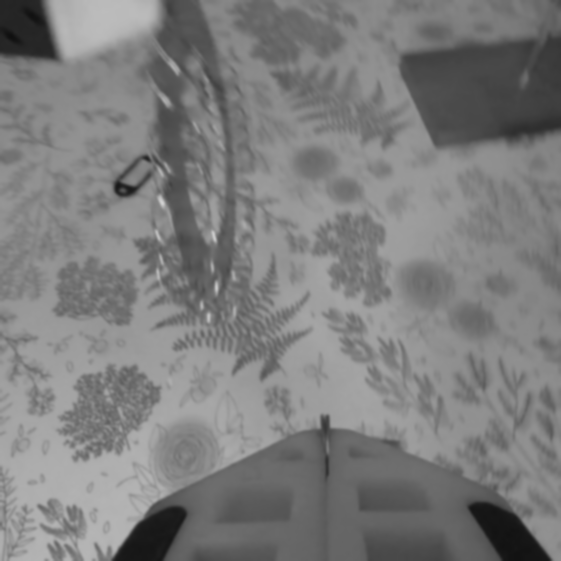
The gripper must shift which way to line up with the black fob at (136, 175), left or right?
Left.
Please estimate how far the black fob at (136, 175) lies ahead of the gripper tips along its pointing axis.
32.3 cm.
